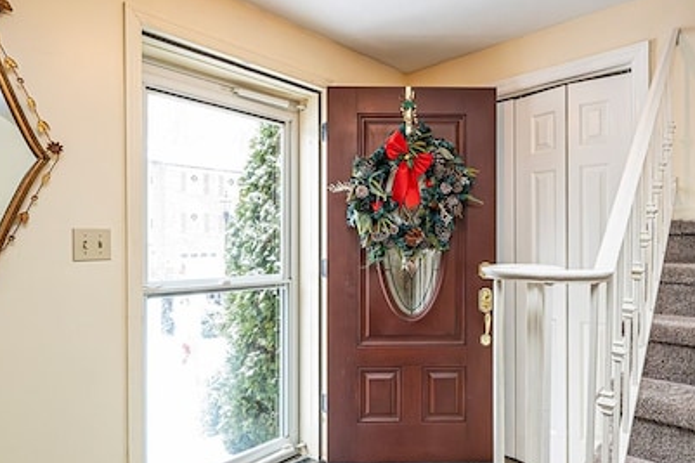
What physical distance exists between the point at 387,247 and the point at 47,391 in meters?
1.51

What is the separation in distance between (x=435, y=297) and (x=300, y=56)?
1.50m

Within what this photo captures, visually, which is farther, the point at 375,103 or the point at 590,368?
the point at 375,103

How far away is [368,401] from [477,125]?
1.65 metres

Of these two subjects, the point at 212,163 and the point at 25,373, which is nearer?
the point at 25,373

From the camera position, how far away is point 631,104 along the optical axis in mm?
1925

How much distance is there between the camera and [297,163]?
2635mm

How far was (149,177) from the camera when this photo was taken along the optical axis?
84.5 inches

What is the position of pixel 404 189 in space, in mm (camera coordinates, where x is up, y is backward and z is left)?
(213, -2193, -312)

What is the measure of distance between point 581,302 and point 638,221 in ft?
2.97

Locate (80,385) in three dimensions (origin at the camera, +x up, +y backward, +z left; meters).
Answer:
(-0.57, -1.69, 0.95)

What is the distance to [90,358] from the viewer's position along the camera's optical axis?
5.62 feet

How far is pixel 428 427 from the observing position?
2.31 metres

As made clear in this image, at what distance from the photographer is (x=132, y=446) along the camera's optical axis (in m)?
1.79

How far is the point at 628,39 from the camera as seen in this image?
193 cm

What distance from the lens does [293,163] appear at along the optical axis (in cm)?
263

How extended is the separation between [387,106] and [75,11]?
1381 mm

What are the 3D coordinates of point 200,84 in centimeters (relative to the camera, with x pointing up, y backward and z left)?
(73, -226, 71)

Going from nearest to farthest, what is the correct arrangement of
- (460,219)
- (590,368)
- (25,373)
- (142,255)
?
(590,368) → (25,373) → (142,255) → (460,219)

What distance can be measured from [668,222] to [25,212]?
2399 mm

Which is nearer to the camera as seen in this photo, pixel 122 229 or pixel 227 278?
pixel 122 229

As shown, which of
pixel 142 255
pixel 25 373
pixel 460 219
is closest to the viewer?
pixel 25 373

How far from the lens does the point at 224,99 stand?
236 cm
